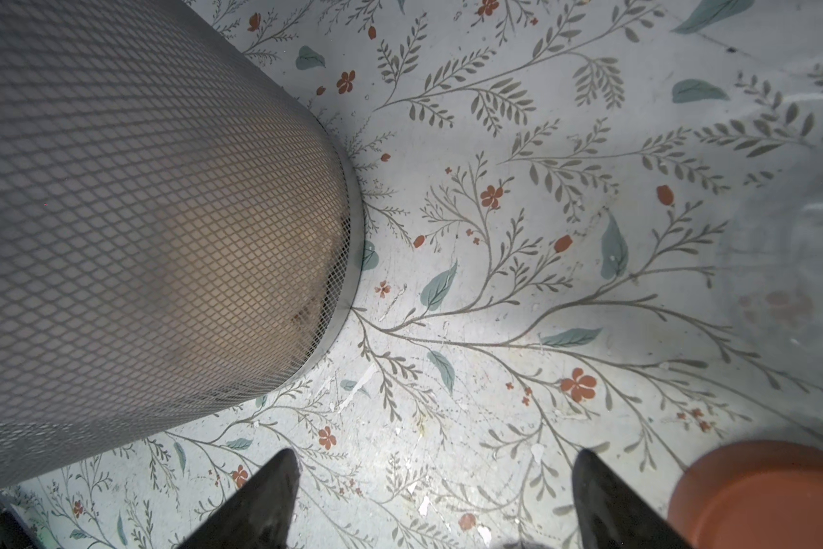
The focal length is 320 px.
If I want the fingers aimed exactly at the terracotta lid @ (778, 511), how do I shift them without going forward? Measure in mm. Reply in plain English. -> The in-plane displacement between the gripper axis and the terracotta lid @ (778, 511) amounts to 125 mm right and 35 mm down.
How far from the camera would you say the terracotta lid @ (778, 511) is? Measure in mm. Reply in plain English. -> Along the camera's viewing axis, the terracotta lid @ (778, 511) is 119 mm out.
